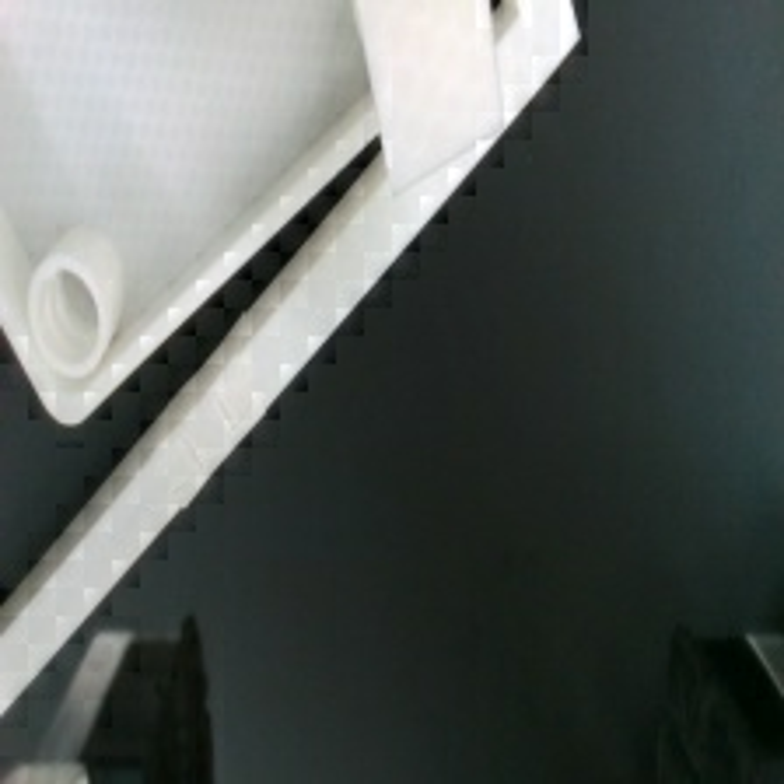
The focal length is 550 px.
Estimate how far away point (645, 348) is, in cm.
31.6
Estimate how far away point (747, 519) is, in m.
0.355
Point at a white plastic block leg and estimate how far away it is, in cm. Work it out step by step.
Location: (435, 71)
Opposite edges: (376, 95), (496, 71)
Size in pixels = sqrt((496 - 376)^2 + (95 - 71)^2) = 122 px
True size: about 3.0 cm
Depth = focal length * true size / size in pixels = 550 * 3.0 / 122 = 13.5 cm
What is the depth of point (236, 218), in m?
0.268
